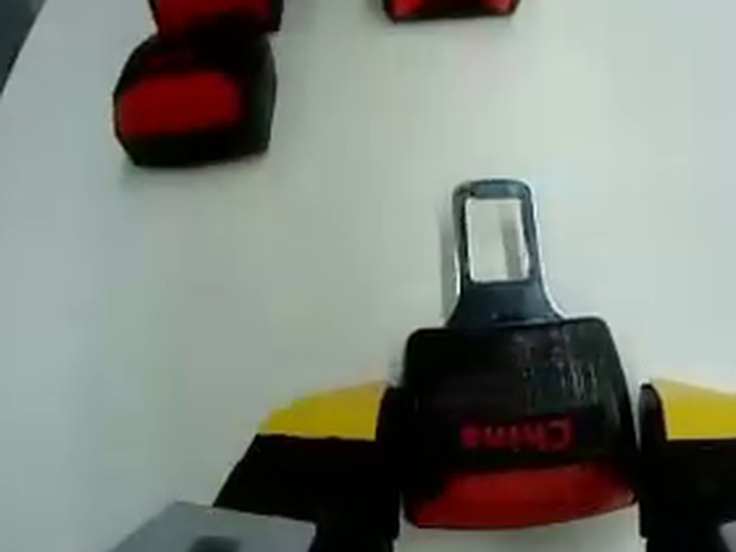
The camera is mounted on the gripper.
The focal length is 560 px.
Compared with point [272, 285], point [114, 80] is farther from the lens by 4.7 centimetres.
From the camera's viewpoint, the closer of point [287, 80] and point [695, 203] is point [695, 203].
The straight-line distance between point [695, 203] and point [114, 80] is 22.6 centimetres.
